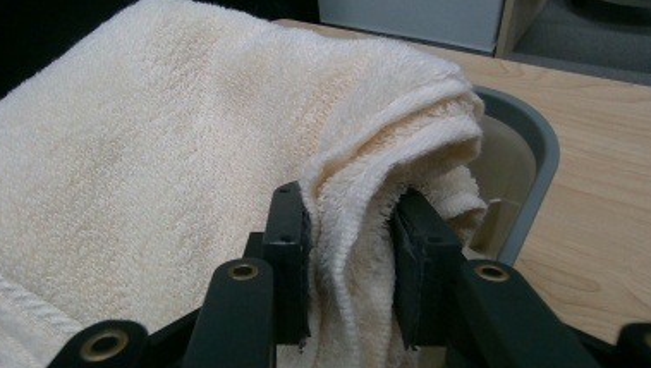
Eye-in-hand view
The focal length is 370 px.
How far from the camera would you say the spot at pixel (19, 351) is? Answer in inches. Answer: Roughly 3.6 in.
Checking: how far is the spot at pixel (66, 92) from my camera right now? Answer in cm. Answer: 11.5 cm.
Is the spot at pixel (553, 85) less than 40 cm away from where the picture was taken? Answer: yep
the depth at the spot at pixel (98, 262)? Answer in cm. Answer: The spot at pixel (98, 262) sits about 9.3 cm away.
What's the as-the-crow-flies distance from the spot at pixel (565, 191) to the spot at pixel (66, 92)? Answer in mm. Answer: Roughly 258 mm.
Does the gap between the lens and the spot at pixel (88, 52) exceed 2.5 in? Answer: yep
